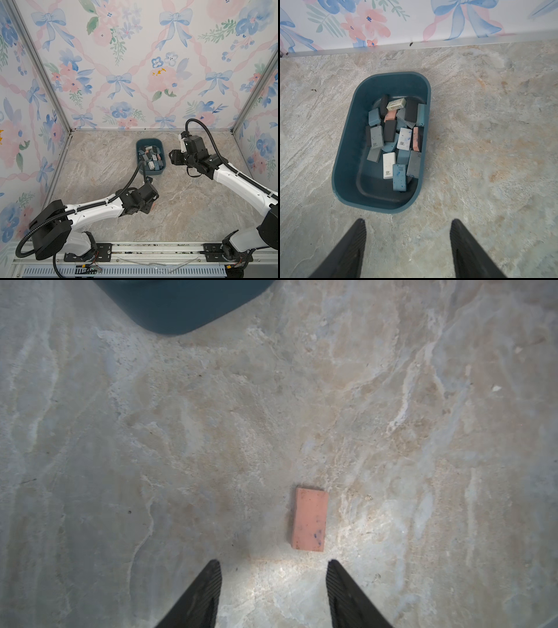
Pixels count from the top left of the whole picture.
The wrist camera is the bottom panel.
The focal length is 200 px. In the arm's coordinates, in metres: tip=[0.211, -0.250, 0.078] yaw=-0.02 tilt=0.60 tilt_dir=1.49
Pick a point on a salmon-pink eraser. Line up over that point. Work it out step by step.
Salmon-pink eraser: pixel (310, 520)
Going straight down, the gripper lands at: (271, 533)
Gap right in the picture ≈ 0.030 m
Gap up in the picture ≈ 0.012 m
Picture right, in the arm's axes = (cos(yaw), sin(yaw)) = (cos(-0.02), sin(-0.02)) = (1.000, -0.020)
Picture up, in the arm's axes = (-sin(yaw), cos(yaw)) = (0.020, 1.000)
Move = gap right * picture right + gap up * picture up = 0.030 * (1.000, -0.020) + 0.012 * (0.020, 1.000) = (0.030, 0.011) m
Goal = tip + move = (0.211, -0.250) + (0.030, 0.011) = (0.241, -0.239) m
Distance to move = sqrt(0.030^2 + 0.011^2) = 0.032 m
Already lined up (within 0.02 m)? 0.032 >= 0.02, so no
